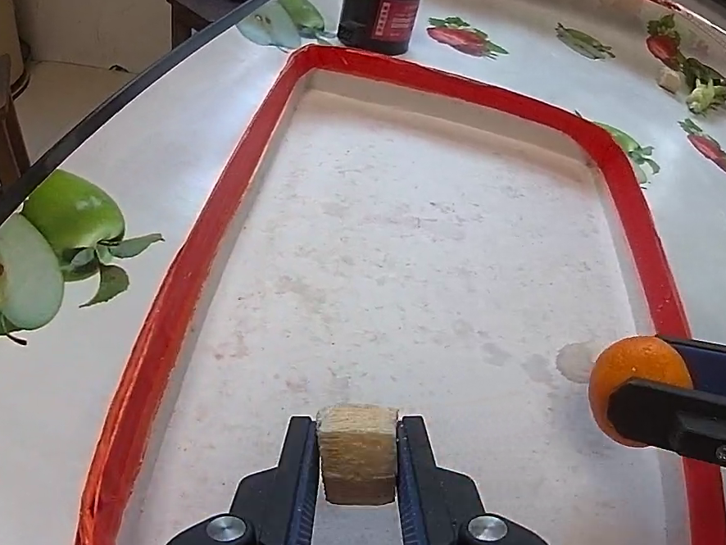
<question>Grasp planning: width of the small beige block @ column 359, row 435 in cm? Just the number.</question>
<answer>1.7</answer>
<question>the depth at the red-rimmed tray @ column 149, row 387 in cm? Just the number.</question>
<answer>14.3</answer>
<question>Is the orange @ column 632, row 357 or is the small beige block @ column 359, row 435 the farther one from the camera?</question>
<answer>orange</answer>
